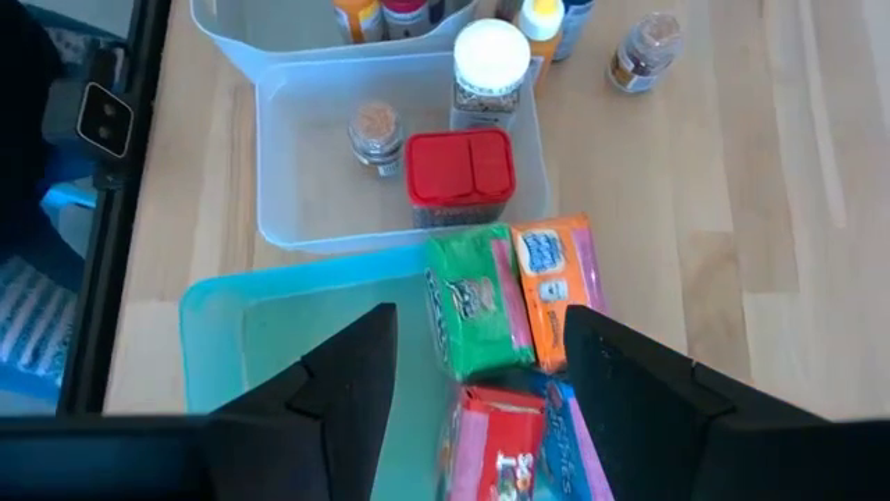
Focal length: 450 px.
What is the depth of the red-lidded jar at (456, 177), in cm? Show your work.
True size ≈ 6.4 cm
Endpoints: (406, 182), (513, 172)
Size in pixels = √((513 - 406)² + (182 - 172)²) = 107 px
Distance from the camera = focal length · true size / size in pixels = 450 · 6.4 / 107 = 26.9 cm
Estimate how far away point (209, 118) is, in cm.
36.6
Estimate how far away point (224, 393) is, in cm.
31.6
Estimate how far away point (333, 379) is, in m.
0.068
